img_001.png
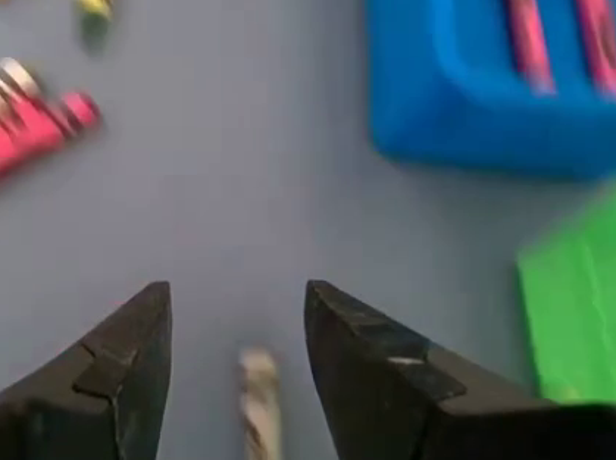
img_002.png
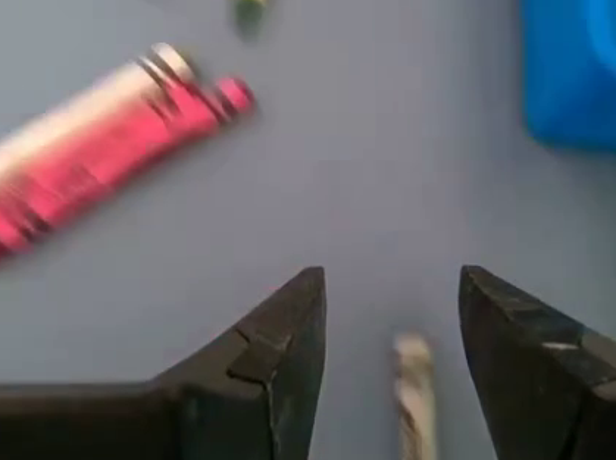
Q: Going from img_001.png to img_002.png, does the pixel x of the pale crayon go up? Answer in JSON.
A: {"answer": "yes"}
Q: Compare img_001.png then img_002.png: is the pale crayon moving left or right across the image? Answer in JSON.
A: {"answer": "right"}
